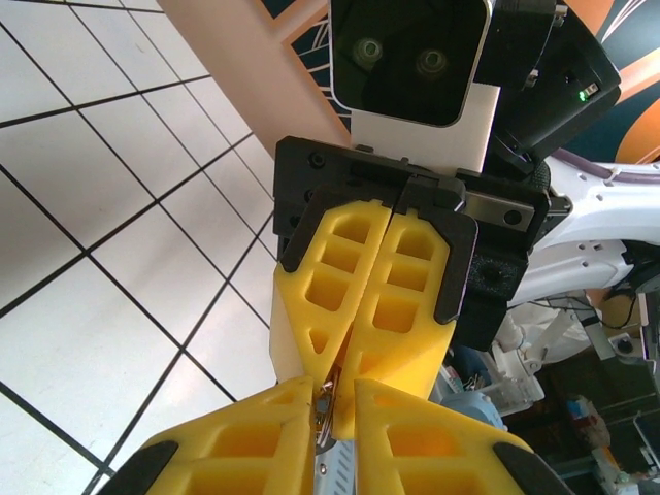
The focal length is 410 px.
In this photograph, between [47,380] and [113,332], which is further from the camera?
[113,332]

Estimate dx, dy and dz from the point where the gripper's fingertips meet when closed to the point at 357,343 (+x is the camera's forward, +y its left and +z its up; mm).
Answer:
(8, -6, 11)

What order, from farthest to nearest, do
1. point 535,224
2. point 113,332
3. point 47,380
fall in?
point 113,332
point 47,380
point 535,224

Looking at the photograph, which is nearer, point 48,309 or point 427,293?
point 427,293

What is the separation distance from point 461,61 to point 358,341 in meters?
0.080

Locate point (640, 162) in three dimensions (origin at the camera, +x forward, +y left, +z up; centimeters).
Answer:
(64.9, -50.3, 14.1)

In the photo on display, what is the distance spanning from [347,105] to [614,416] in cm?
451.6

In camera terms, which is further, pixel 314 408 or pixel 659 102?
pixel 659 102

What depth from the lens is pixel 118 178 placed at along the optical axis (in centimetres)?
34.6

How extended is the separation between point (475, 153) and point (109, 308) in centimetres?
25.6

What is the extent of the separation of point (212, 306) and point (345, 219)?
274 mm

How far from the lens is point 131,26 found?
477 mm

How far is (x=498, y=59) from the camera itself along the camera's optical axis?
0.382ft

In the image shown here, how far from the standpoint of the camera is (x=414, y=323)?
0.106 m

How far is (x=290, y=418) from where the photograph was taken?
7.1 centimetres

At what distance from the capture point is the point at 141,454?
6.1 centimetres

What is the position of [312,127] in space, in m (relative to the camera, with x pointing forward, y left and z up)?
(0.673, 0.025, 0.202)

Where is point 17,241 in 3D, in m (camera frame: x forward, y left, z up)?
(0.250, 0.192, 0.005)

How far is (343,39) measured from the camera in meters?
0.116

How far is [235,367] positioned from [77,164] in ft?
0.686

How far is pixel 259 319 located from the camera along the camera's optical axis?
41.9 centimetres

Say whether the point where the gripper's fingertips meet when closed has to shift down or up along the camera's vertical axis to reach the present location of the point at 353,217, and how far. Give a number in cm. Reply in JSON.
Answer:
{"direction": "up", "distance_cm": 4.4}

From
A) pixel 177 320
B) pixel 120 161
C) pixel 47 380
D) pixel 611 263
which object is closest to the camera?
pixel 47 380

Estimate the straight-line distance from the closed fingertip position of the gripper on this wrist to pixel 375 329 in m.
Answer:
0.021

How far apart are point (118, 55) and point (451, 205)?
17.38 inches

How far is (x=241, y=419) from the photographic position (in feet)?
0.233

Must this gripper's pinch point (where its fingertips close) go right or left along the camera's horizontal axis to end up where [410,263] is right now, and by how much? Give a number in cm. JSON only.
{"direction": "right", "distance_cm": 2.2}
